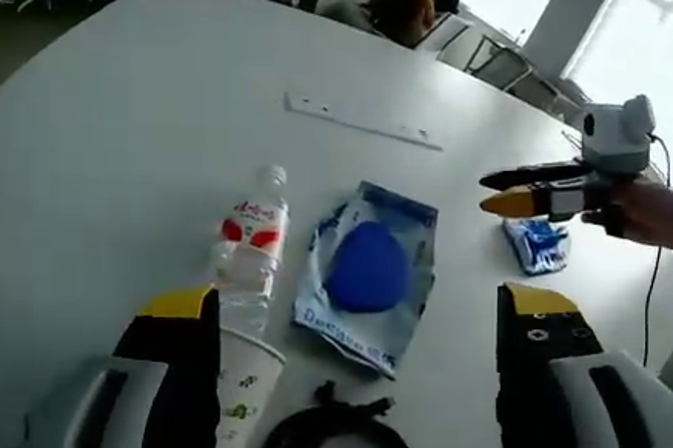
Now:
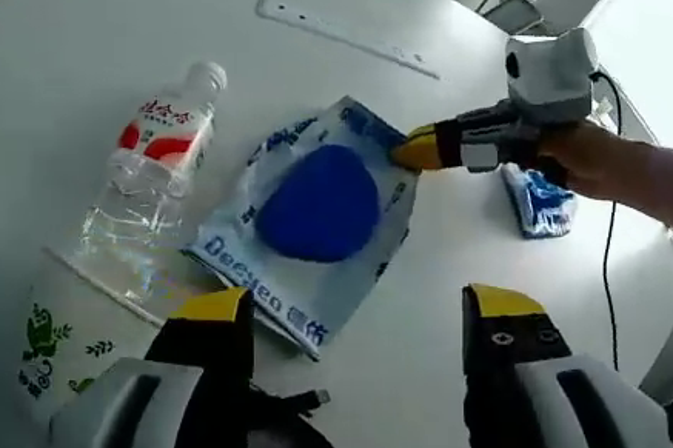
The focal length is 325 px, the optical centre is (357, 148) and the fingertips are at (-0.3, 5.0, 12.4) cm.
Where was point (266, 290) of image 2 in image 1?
[350, 337]
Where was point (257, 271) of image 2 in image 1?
[341, 326]
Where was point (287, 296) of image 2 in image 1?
[364, 339]
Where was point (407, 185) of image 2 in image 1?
[426, 243]
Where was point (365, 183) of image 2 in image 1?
[394, 247]
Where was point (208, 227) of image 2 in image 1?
[301, 301]
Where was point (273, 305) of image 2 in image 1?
[357, 347]
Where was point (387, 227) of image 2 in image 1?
[417, 277]
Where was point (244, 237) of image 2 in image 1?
[324, 304]
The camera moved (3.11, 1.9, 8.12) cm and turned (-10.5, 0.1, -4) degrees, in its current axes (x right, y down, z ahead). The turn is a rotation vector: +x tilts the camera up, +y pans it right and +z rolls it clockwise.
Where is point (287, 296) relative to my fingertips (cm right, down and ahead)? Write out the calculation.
Match in image 1: (364, 339)
Lens distortion: too large to triangulate
Depth ≈ 18.0 cm
Right of the camera ≈ -4.3 cm
Down from the camera ≈ 9.0 cm
Offset = (right, down, depth) - fingertips = (-4.3, 9.0, 18.0) - (-0.3, 5.0, 12.4) = (-4.0, 4.0, 5.6) cm
Would the fingertips close on that exact spot? no
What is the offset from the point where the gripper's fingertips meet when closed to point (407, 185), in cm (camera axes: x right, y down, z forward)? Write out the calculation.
Match in image 1: (426, 243)
Lens distortion: too large to triangulate
Depth ≈ 28.2 cm
Right of the camera = (x - centre x) × depth / focal length = (407 - 357) × 28.2 / 325 = 4.3 cm
Down from the camera = (y - centre y) × depth / focal length = (185 - 148) × 28.2 / 325 = 3.2 cm
Offset = (right, down, depth) - fingertips = (4.3, 3.2, 28.2) - (-0.3, 5.0, 12.4) = (4.6, -1.8, 15.8) cm
Would the fingertips close on that exact spot? no
